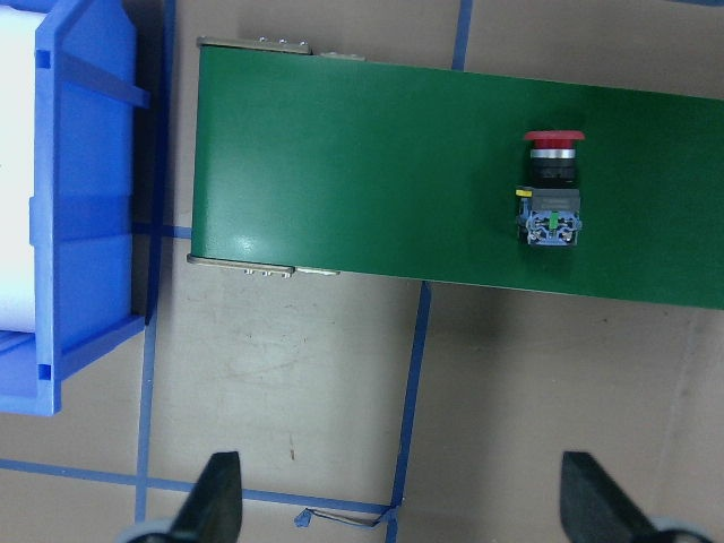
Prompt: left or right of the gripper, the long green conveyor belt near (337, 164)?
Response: left

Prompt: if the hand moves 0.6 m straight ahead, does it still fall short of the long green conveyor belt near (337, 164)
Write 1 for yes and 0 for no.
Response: 0

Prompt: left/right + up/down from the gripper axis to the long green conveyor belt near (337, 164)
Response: 0.034 m to the left and 0.111 m up

